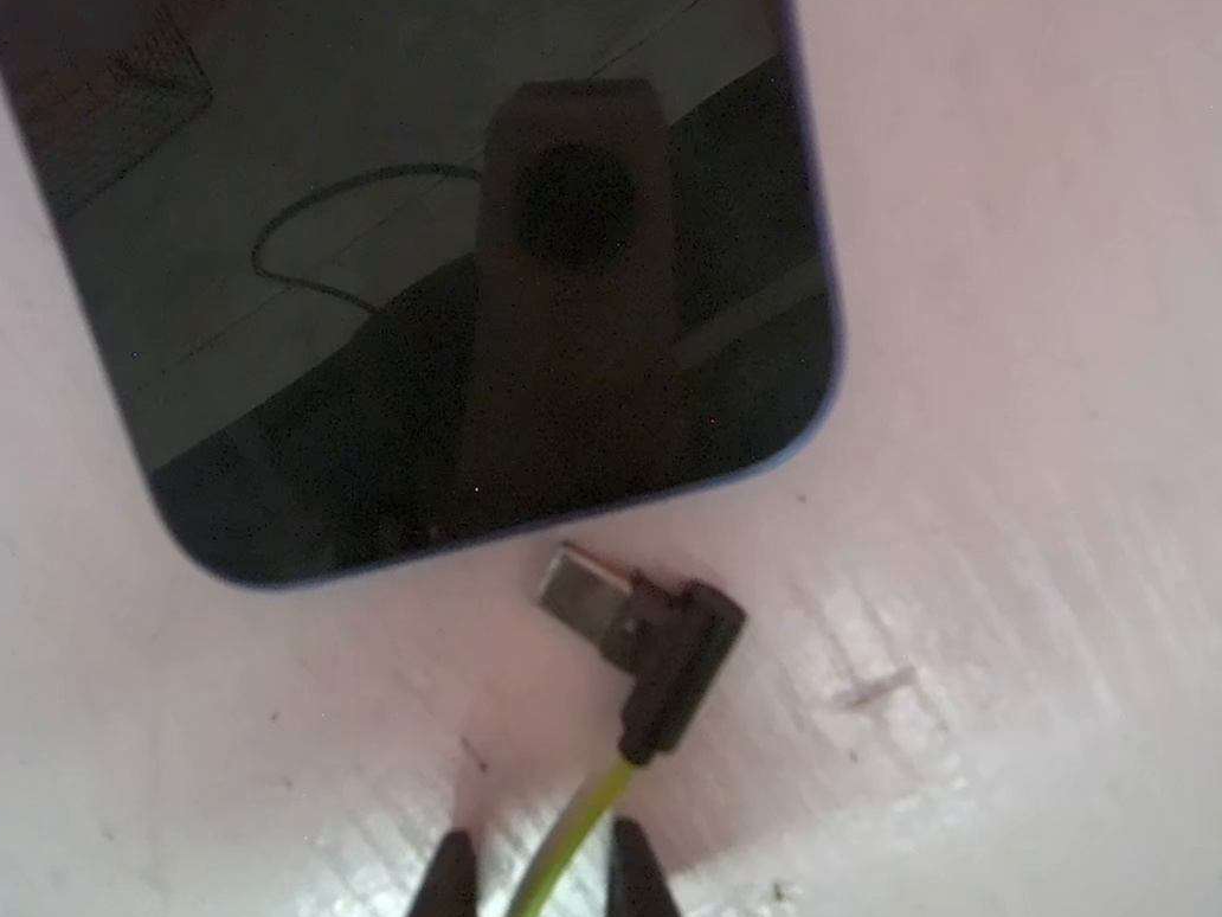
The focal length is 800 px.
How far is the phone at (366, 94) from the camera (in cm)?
7.6
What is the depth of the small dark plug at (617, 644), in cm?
8.8
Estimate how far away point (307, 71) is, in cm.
7.4
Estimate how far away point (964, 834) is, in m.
0.095
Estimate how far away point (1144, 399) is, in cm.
8.3
